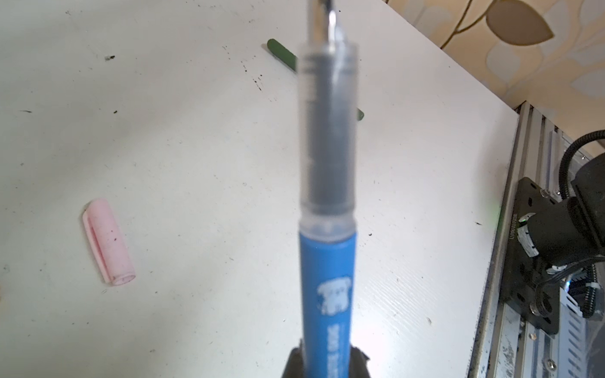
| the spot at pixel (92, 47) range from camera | 28.2 cm |
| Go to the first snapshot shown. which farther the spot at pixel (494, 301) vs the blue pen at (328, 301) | The spot at pixel (494, 301) |
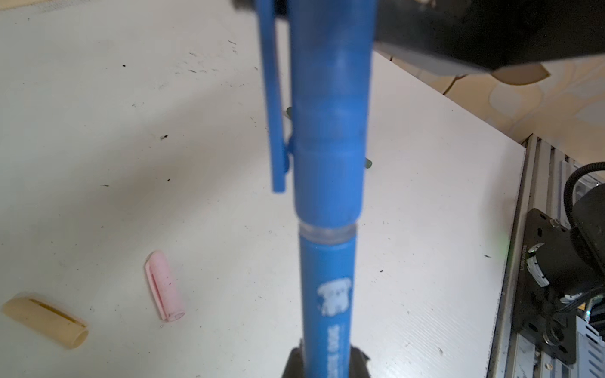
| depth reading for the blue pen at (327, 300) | 5.7 cm |
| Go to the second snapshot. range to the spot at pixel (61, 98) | 35.2 cm |
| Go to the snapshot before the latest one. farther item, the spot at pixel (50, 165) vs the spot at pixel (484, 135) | The spot at pixel (484, 135) |
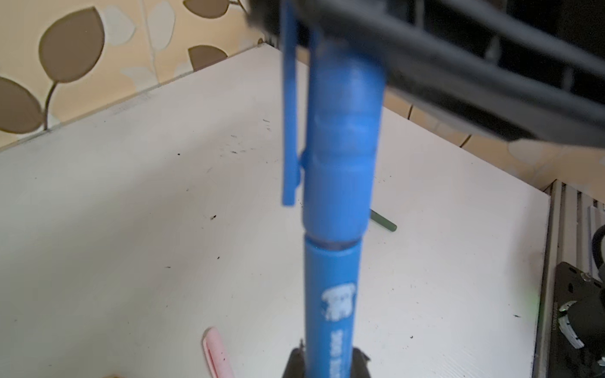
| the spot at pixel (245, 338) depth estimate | 30.3 cm |
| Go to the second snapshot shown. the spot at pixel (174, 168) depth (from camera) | 32.8 cm |
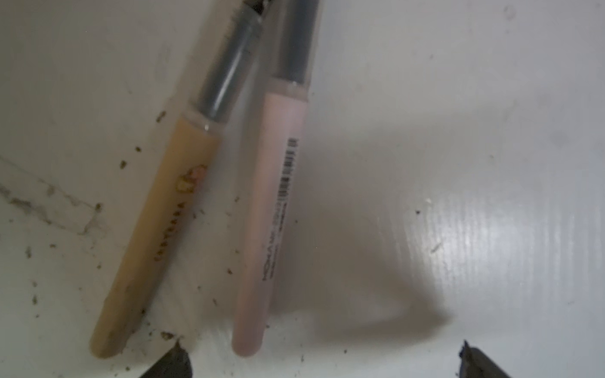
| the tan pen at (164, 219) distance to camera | 8.5 cm |
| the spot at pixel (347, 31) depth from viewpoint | 8.0 cm |
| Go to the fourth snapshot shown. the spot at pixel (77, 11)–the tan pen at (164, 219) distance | 5.6 cm |
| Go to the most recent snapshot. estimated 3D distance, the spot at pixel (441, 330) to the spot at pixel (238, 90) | 10.3 cm |
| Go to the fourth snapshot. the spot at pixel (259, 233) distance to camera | 8.6 cm |
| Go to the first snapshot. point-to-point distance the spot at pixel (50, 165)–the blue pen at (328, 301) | 25.2 cm |
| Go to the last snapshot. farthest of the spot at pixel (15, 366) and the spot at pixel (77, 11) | The spot at pixel (15, 366) |
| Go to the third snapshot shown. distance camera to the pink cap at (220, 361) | 27.9 cm |
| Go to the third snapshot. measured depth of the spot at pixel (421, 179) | 49.1 cm |
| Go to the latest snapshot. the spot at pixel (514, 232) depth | 9.0 cm |
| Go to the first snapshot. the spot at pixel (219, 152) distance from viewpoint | 27.0 cm |
